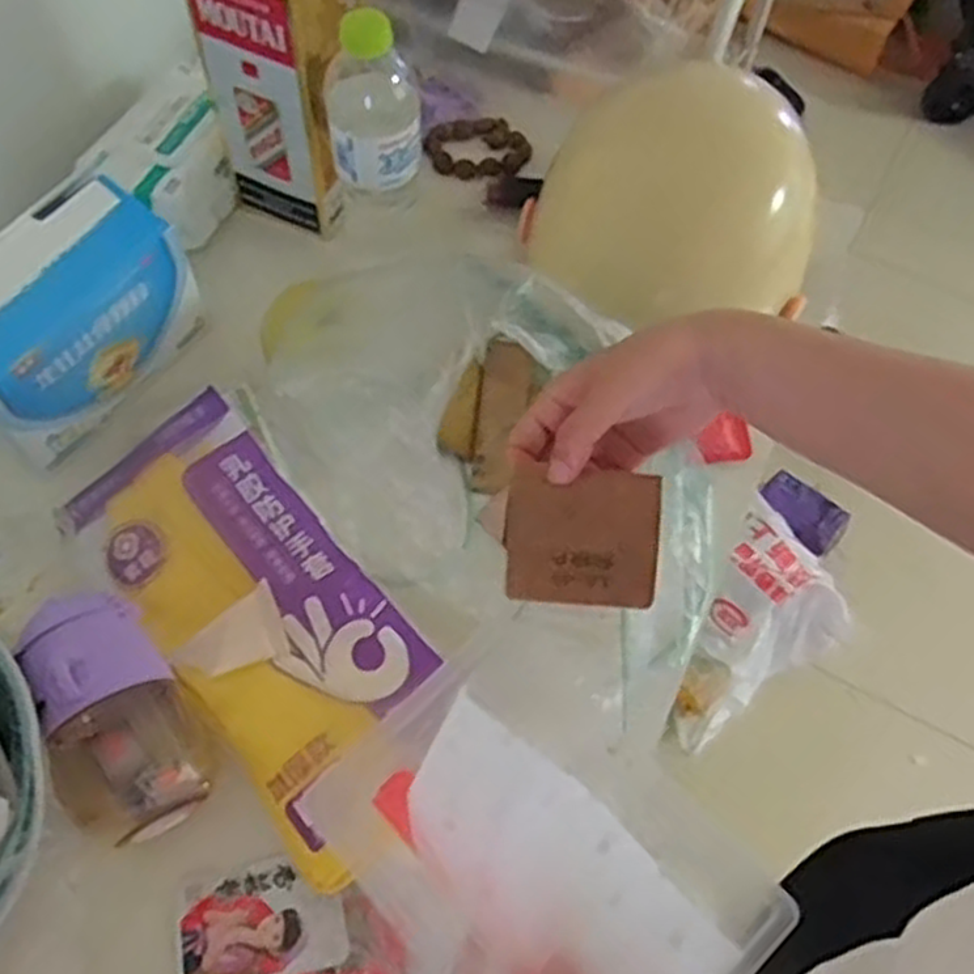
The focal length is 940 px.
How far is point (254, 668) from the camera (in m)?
0.593
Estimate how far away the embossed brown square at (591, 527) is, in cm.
46.4
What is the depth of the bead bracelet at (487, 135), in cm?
82.9
